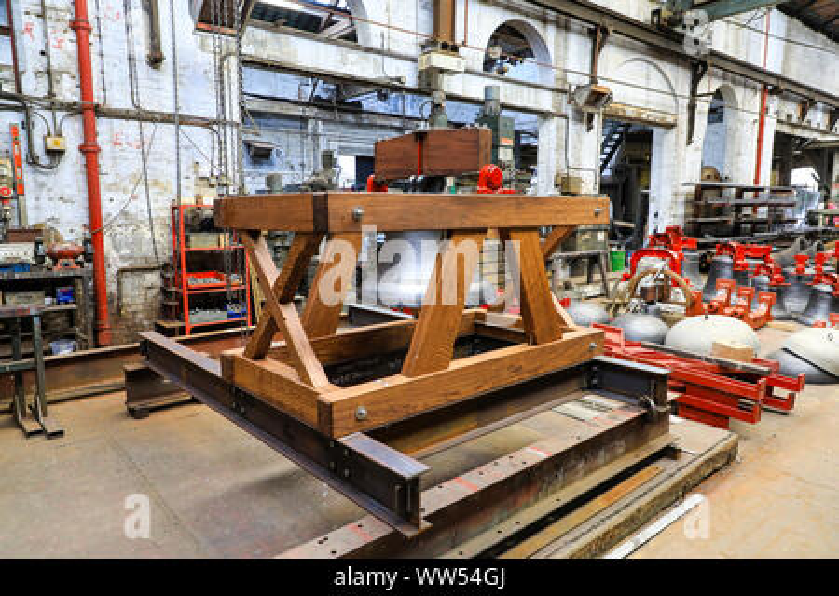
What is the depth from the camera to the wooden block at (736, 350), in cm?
364.1
